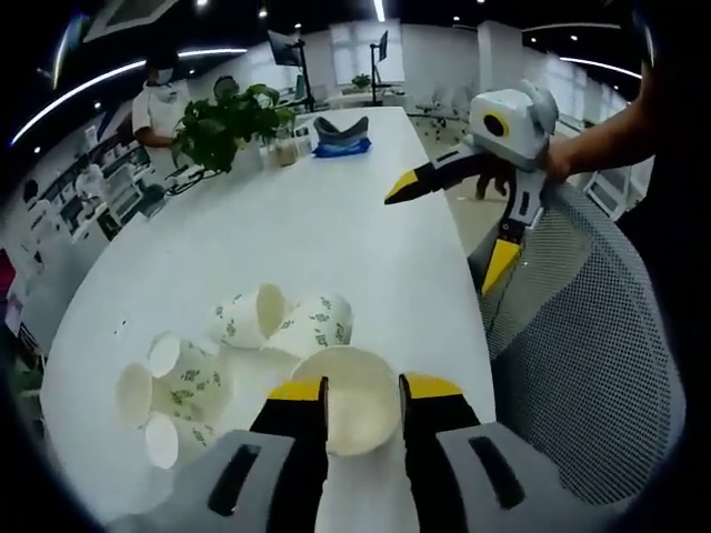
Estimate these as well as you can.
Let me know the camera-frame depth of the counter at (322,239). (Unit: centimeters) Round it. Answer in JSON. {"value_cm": 38}
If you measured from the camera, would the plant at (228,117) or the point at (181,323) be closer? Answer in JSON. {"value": "point at (181,323)"}
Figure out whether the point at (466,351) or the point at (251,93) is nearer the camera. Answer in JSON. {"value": "point at (466,351)"}
